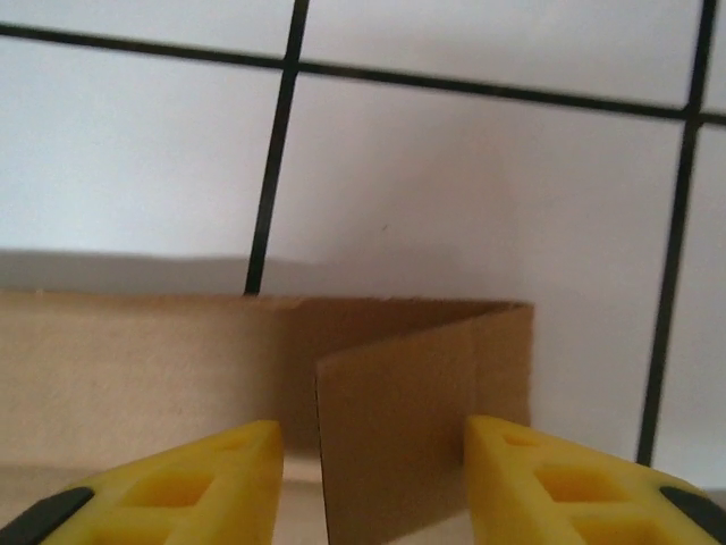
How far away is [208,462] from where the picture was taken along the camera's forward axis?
0.072 m

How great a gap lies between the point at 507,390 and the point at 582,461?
34 mm

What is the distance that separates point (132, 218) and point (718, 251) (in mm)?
145

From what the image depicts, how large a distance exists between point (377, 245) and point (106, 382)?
0.077 m

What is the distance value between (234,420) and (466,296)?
2.54 inches

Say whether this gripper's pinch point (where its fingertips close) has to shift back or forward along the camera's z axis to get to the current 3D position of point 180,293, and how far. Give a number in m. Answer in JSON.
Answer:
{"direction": "forward", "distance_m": 0.021}

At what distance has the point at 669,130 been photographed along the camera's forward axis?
0.107 meters

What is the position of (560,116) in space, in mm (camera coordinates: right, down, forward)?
(48, -39, 109)

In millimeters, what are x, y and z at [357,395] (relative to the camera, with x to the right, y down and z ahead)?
(-1, 24, 92)

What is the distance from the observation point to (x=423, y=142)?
111 mm

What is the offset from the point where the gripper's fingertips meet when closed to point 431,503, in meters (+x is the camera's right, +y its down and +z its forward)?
(0.013, 0.015, 0.005)

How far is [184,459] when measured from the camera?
2.88 inches

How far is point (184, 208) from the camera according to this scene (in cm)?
11.5

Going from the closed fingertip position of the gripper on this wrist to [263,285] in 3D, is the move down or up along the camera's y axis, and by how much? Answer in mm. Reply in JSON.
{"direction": "up", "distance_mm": 32}

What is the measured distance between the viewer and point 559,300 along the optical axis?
0.107 m

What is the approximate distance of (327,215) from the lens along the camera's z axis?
0.112 meters

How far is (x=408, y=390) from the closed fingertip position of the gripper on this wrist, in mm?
13

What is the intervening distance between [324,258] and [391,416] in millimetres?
41

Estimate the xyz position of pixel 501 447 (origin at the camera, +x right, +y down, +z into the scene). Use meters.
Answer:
(0.023, 0.029, 0.075)

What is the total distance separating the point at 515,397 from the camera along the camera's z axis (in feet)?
0.345

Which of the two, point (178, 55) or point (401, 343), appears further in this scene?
point (178, 55)

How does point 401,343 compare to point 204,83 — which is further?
point 204,83

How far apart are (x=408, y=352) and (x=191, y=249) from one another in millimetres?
62

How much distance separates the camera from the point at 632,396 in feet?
0.345
